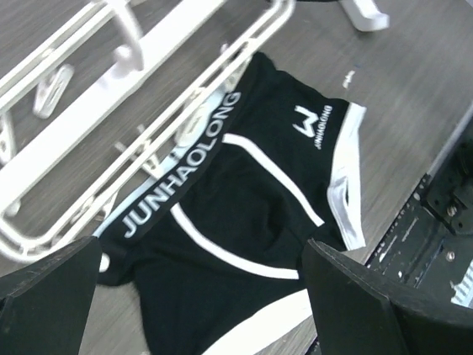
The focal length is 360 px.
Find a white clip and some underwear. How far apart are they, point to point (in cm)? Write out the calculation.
White clip: at (52, 86), depth ≈ 35.2 cm
Underwear: at (204, 235), depth ≈ 35.4 cm
Offset in the image plane ≈ 20.7 cm
Depth offset = 35.4 - 35.2 = 0.2 cm
Distance = √(offset in the image plane² + depth offset²) = √(20.7² + 0.2²) = 20.7 cm
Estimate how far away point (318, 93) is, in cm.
42.5
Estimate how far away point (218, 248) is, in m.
0.356
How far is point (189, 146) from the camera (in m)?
0.380
